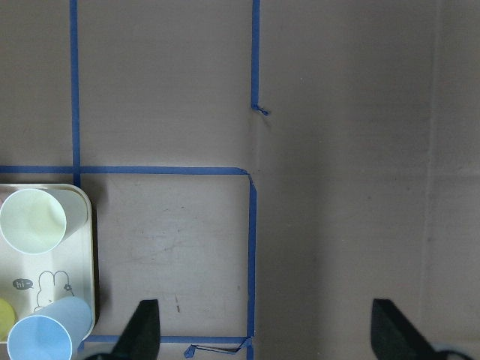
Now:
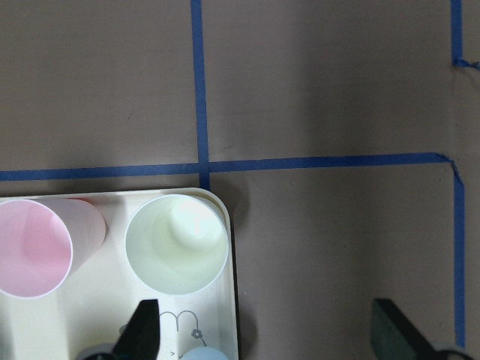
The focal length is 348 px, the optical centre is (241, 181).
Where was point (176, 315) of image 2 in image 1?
[53, 273]
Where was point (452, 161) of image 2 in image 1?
[249, 174]
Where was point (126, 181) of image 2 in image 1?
[20, 176]
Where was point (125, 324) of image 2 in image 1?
[16, 279]
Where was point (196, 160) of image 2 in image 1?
[71, 164]
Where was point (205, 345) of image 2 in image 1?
[73, 295]
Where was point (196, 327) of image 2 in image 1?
[68, 282]
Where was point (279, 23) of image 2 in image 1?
[132, 71]
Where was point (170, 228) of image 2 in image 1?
[51, 211]
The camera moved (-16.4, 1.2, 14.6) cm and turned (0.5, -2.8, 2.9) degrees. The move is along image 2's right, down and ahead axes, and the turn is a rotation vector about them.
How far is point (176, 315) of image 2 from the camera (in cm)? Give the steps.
Match in image 1: (53, 273)
Lens distortion: small
Corrected for the turn = (53, 273) rotated by (-0.5, 2.8, -2.9) degrees = (79, 283)
Disparity in x = 79 - 176 = -97 px
Pixels from centre = 79 - 241 = -162 px
Depth = (focal length · move right - pixels from centre · move ahead) / disparity = (348 · (-16.4) - (-162) · 14.6) / (-97) = (-5707.2 - (-2365.2)) / (-97) = -3342 / (-97) = 34.5 cm
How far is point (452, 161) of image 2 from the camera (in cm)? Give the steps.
Match in image 1: (249, 174)
Lens distortion: small
Corrected for the turn = (249, 174) rotated by (-0.5, 2.8, -2.9) degrees = (266, 176)
Disparity in x = 266 - 452 = -186 px
Pixels from centre = 266 - 241 = 25 px
Depth = (focal length · move right - pixels from centre · move ahead) / disparity = (348 · (-16.4) - 25 · 14.6) / (-186) = (-5707.2 - 365) / (-186) = -6072.2 / (-186) = 32.6 cm
